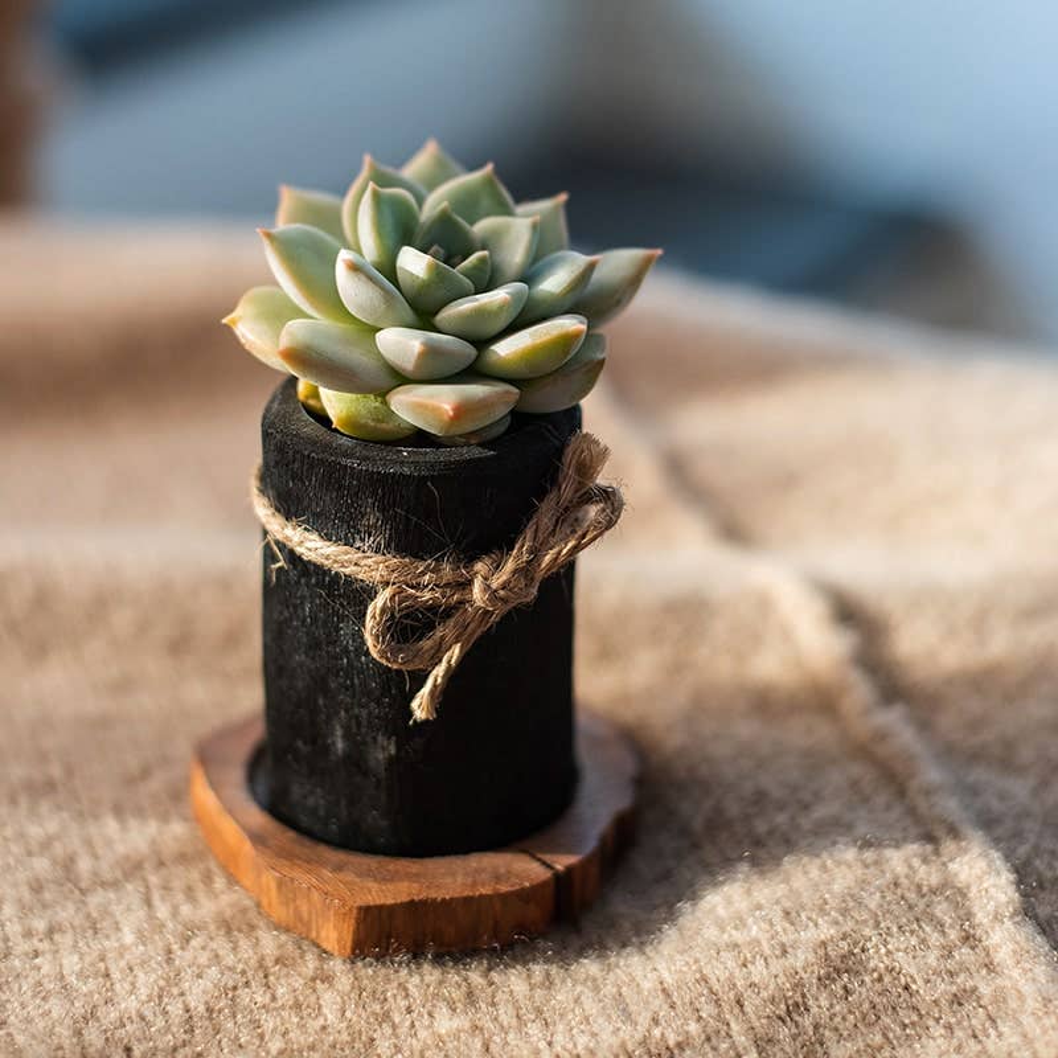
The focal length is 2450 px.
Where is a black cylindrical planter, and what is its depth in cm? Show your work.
Location: (366, 701)
Edge pixels: (394, 447), (426, 852)
Apparent size = sqrt((426 - 394)**2 + (852 - 447)**2) = 406 px
Physical size ~ 7.9 cm
Distance = focal length * physical size / apparent size = 2450 * 7.9 / 406 = 47.7 cm
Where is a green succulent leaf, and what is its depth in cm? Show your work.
Location: (454, 404)
Edge pixels: (390, 406), (517, 400)
Apparent size = sqrt((517 - 390)**2 + (406 - 400)**2) = 127 px
Physical size ~ 2.3 cm
Distance = focal length * physical size / apparent size = 2450 * 2.3 / 127 = 44.4 cm
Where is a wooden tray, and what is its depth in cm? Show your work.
Location: (417, 884)
Edge pixels: (218, 860), (611, 860)
Apparent size = 611 - 218 = 393 px
Physical size ~ 7.7 cm
Distance = focal length * physical size / apparent size = 2450 * 7.7 / 393 = 48.0 cm
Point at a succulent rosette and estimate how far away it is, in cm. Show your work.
Location: (431, 303)
Edge pixels: (245, 295), (622, 307)
Apparent size = sqrt((622 - 245)**2 + (307 - 295)**2) = 377 px
Physical size ~ 7.0 cm
Distance = focal length * physical size / apparent size = 2450 * 7.0 / 377 = 45.5 cm
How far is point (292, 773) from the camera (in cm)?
49.0
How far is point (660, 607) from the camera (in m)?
0.600
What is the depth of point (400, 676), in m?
0.469
